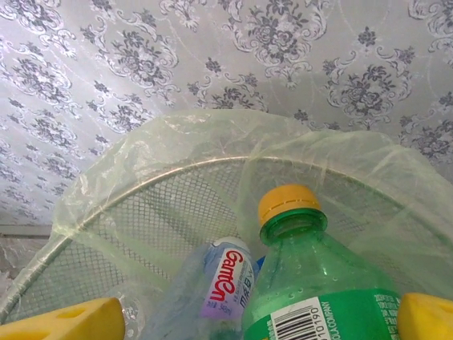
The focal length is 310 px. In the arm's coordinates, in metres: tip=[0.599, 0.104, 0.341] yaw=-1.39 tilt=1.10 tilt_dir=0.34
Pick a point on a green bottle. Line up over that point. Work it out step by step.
Green bottle: at (336, 321)
Going straight down, the gripper lands at: (265, 315)
Offset right in the image ≈ 0.022 m
Offset up in the image ≈ -0.004 m
Image right, in the arm's axes = (cos(yaw), sin(yaw)) = (cos(-1.39), sin(-1.39)) = (0.180, -0.984)
Image up, in the arm's axes = (-sin(yaw), cos(yaw)) = (0.984, 0.180)
Move = offset right × image right + offset up × image up = 0.022 × (0.180, -0.984) + (-0.004) × (0.984, 0.180) = (0.000, -0.022) m
New position = tip + move = (0.599, 0.104) + (0.000, -0.022) = (0.599, 0.082) m
Length of the move = √(0.000² + (-0.022)²) = 0.022 m
Lined up before moving (within 0.02 m)? 0.022 ≥ 0.02, so no
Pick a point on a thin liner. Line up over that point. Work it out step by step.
Thin liner: at (160, 152)
Going straight down, the gripper lands at: (265, 315)
Offset right in the image ≈ -0.064 m
Offset up in the image ≈ 0.100 m
Image right, in the arm's axes = (cos(yaw), sin(yaw)) = (cos(-1.39), sin(-1.39)) = (0.180, -0.984)
Image up, in the arm's axes = (-sin(yaw), cos(yaw)) = (0.984, 0.180)
Move = offset right × image right + offset up × image up = -0.064 × (0.180, -0.984) + 0.100 × (0.984, 0.180) = (0.087, 0.081) m
New position = tip + move = (0.599, 0.104) + (0.087, 0.081) = (0.686, 0.185) m
Length of the move = √(0.087² + 0.081²) = 0.119 m
Lined up before moving (within 0.02 m)? 0.119 ≥ 0.02, so no
